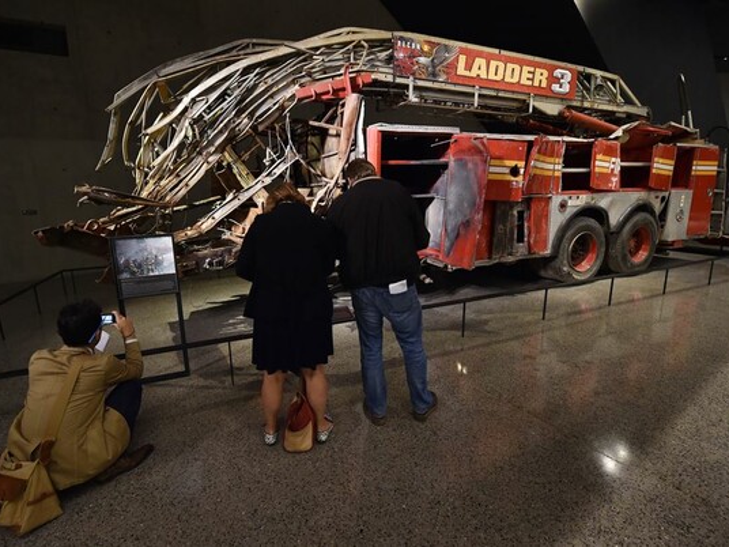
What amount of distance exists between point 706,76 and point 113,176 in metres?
12.9

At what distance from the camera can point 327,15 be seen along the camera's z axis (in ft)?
31.8

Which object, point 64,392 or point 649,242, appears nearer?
point 64,392

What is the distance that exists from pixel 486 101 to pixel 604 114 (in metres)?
3.28

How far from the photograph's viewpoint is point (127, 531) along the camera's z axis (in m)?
2.01

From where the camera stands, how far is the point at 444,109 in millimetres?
6708

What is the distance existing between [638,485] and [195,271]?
4.39 metres

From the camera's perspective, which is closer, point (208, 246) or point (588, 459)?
point (588, 459)

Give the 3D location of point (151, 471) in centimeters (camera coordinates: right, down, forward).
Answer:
(-124, 115, 242)

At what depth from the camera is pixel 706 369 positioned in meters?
3.74

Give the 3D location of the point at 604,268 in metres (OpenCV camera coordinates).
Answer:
(3.97, -0.08, 7.17)

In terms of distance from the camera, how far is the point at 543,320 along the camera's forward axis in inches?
198

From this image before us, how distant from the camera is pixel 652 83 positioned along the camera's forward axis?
29.7ft

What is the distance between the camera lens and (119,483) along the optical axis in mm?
2316

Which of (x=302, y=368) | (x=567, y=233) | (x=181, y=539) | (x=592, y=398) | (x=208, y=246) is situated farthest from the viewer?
(x=567, y=233)

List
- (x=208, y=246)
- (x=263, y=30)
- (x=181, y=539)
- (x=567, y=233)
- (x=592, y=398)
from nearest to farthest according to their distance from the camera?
(x=181, y=539), (x=592, y=398), (x=208, y=246), (x=567, y=233), (x=263, y=30)

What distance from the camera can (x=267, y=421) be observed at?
2653mm

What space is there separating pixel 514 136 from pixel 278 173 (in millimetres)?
2913

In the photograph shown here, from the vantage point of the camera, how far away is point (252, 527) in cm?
204

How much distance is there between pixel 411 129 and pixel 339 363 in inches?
109

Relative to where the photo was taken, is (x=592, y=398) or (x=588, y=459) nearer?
(x=588, y=459)

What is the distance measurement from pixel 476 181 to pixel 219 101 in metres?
3.37

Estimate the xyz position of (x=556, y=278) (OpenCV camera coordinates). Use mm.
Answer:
(2821, 69, 6339)
